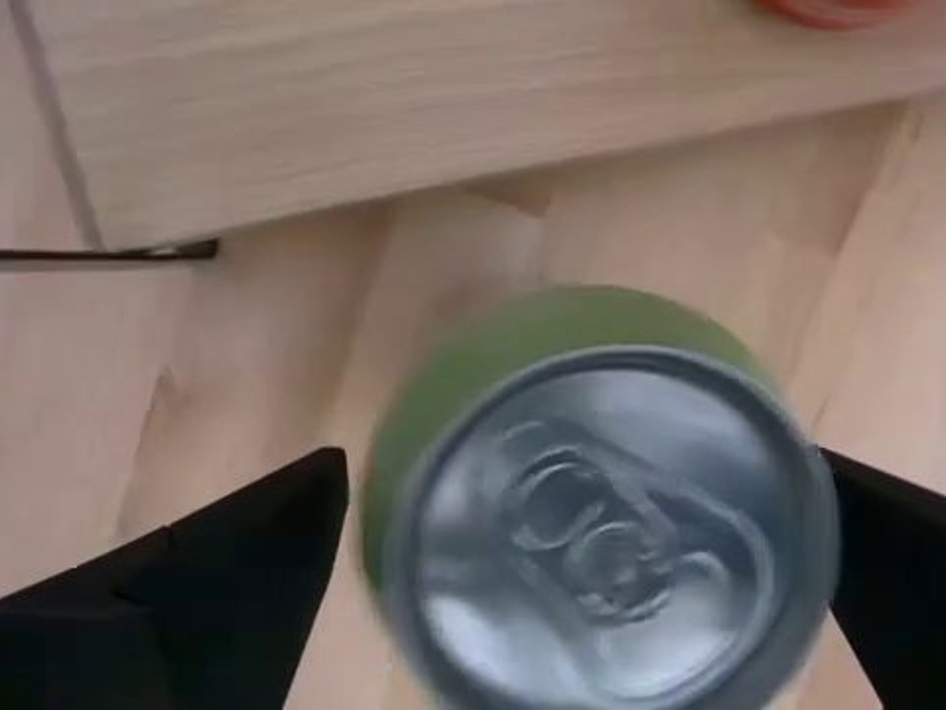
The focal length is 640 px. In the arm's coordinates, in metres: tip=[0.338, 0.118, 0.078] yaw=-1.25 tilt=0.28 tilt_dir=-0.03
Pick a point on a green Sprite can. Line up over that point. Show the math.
Green Sprite can: pixel (600, 513)
Where the gripper would land: (575, 468)
Offset right in the image ≈ -0.004 m
Offset up in the image ≈ 0.003 m
Image right, in the arm's axes = (cos(yaw), sin(yaw)) = (cos(-1.25), sin(-1.25)) = (0.315, -0.949)
Image up, in the arm's axes = (-sin(yaw), cos(yaw)) = (0.949, 0.315)
Move = offset right * image right + offset up * image up = -0.004 * (0.315, -0.949) + 0.003 * (0.949, 0.315) = (0.002, 0.005) m
New position = tip + move = (0.338, 0.118) + (0.002, 0.005) = (0.340, 0.123) m
Length of the move = sqrt(0.002^2 + 0.005^2) = 0.005 m
Lined up before the move (within 0.02 m)? 0.005 < 0.02, so yes
